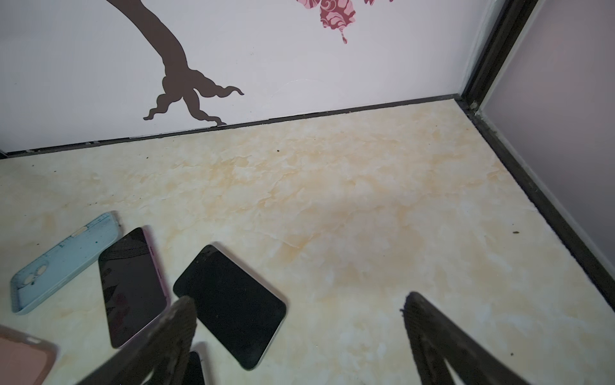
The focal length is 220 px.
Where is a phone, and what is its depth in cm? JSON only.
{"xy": [240, 310], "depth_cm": 25.5}
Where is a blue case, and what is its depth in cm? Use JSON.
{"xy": [69, 261], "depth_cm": 33.9}
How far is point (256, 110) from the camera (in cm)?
50.1
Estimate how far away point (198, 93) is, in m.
0.48
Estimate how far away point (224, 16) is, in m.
0.39
